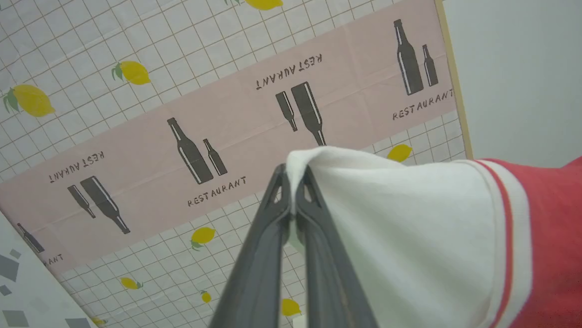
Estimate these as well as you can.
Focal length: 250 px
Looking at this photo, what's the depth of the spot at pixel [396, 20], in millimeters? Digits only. 439
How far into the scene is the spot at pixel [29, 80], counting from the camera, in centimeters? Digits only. 39.9
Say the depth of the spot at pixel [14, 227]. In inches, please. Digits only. 18.6
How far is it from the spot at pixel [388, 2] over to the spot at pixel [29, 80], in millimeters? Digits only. 670
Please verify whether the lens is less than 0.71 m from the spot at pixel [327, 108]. Yes
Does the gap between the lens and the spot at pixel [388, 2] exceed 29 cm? Yes
